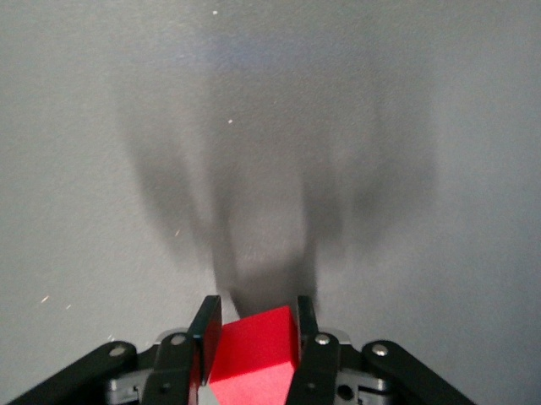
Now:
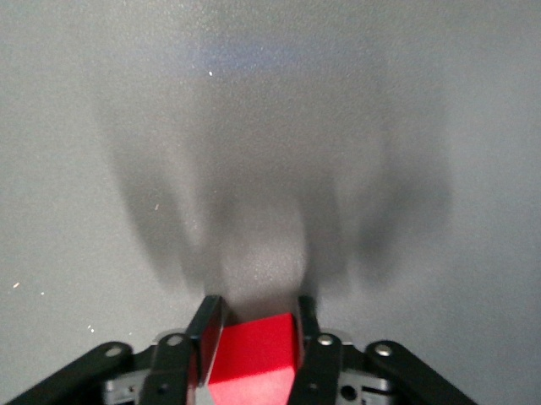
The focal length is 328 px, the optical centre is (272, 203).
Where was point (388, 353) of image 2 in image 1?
on the gripper
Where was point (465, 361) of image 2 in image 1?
[440, 369]
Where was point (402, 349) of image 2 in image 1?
on the gripper
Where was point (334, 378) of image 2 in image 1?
on the gripper
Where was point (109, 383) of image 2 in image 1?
on the gripper
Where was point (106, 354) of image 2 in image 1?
on the gripper
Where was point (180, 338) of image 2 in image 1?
on the gripper
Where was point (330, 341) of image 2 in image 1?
on the gripper
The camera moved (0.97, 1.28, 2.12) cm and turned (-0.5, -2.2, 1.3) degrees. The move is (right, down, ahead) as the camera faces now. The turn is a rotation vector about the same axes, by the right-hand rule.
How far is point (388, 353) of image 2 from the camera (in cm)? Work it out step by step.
Same point in image 1: it moves with the camera, so can't triangulate
Estimated depth ≈ 10.5 cm
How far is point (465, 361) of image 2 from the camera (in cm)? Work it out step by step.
Same point in image 1: (440, 369)
Lens distortion: small
With the camera's turn undone = (440, 369) rotated by (0.5, 2.2, -1.3) degrees = (459, 365)
Shift in x = 459 - 465 = -6 px, too small to triangulate
Estimated depth ≈ 15.8 cm
